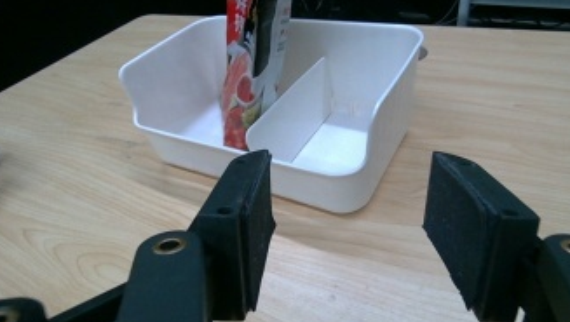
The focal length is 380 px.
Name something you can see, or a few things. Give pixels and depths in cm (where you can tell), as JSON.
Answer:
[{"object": "bin", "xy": [349, 206], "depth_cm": 26.5}, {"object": "packets", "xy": [248, 37]}]

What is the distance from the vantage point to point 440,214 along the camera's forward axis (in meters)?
0.09

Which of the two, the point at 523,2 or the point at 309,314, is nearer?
the point at 309,314

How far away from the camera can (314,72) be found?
13.21 inches

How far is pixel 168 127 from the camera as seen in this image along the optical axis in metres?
0.38

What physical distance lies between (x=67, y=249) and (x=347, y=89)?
0.27 metres

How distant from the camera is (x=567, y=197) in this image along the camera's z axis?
253mm

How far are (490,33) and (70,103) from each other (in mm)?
550

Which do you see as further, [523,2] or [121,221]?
[523,2]

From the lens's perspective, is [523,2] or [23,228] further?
[523,2]

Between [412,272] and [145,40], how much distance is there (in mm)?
591

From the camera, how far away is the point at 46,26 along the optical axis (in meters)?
1.15

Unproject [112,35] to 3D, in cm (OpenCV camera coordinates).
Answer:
(-30.7, -22.5, 70.7)

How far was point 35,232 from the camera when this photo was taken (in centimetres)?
33.6

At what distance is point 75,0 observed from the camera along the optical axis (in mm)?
1205

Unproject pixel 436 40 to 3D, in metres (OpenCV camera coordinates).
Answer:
(0.193, -0.153, 0.469)

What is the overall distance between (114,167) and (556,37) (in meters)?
0.51

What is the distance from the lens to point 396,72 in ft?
1.05
